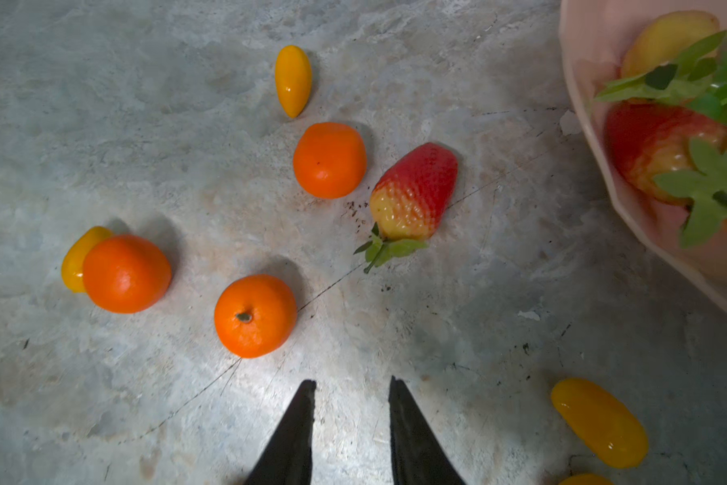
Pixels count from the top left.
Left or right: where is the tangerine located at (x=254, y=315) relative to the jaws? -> left
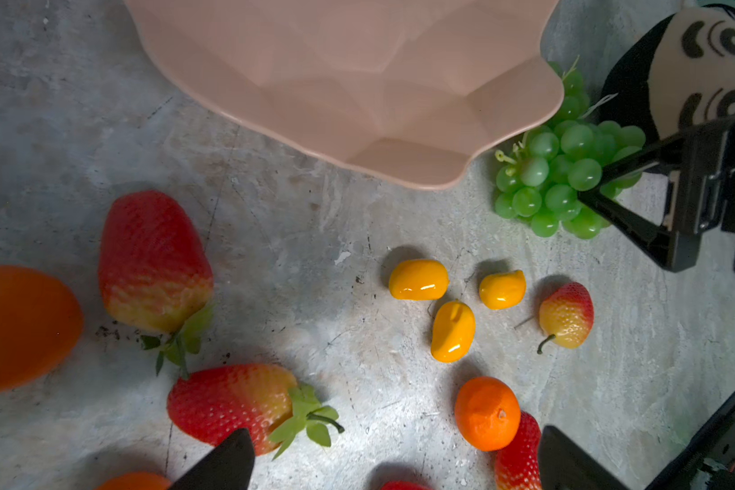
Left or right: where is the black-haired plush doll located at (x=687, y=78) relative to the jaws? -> right
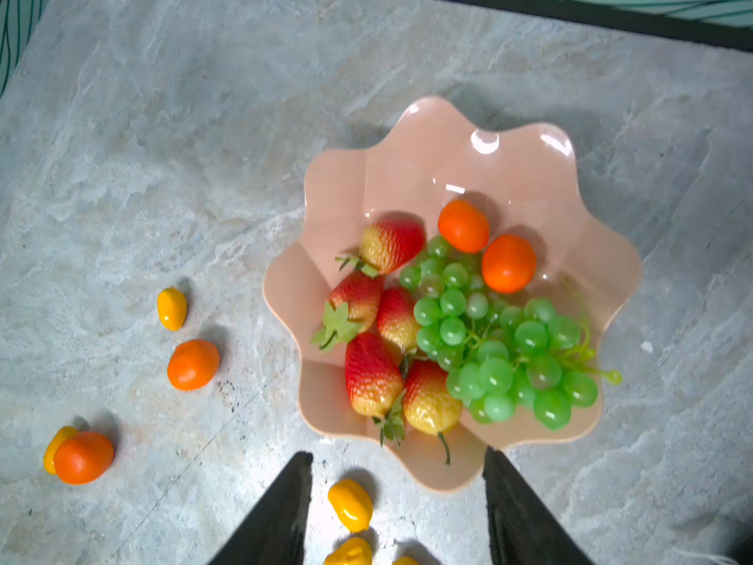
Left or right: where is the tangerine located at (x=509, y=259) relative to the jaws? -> right
